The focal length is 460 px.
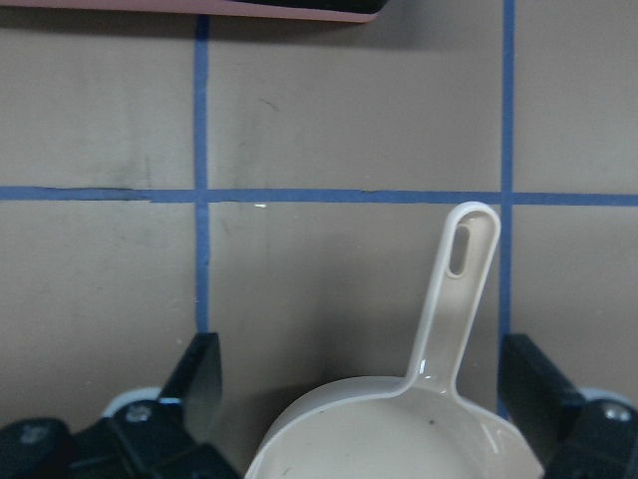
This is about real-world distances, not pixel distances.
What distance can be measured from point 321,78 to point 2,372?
328 mm

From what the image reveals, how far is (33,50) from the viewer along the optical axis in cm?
35.2

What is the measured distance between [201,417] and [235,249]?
238mm

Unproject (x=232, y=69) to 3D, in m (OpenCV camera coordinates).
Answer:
(-0.071, -0.132, 0.360)

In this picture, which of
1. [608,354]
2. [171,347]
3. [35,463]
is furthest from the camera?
[608,354]

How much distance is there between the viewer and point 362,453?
0.34 m

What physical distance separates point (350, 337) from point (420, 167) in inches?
5.70

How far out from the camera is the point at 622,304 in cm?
37.4

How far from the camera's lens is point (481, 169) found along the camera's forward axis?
0.37m

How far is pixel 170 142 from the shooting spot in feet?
1.17

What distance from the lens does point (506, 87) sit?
0.37 metres

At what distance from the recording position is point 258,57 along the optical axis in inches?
14.23

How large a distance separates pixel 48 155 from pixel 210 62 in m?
0.14

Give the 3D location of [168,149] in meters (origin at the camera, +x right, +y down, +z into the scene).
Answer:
(-0.119, -0.069, 0.355)

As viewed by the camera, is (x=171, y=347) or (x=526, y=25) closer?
(x=171, y=347)

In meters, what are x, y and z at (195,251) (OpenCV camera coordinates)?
(-0.097, 0.011, 0.352)

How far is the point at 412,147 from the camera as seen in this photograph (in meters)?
0.37

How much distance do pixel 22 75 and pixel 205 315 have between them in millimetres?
232

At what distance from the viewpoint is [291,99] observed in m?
0.36

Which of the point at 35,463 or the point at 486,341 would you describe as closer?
the point at 35,463

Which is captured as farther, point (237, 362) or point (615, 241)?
point (615, 241)

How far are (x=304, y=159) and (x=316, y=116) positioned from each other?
35mm

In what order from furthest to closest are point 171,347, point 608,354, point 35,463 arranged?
point 608,354 > point 171,347 > point 35,463
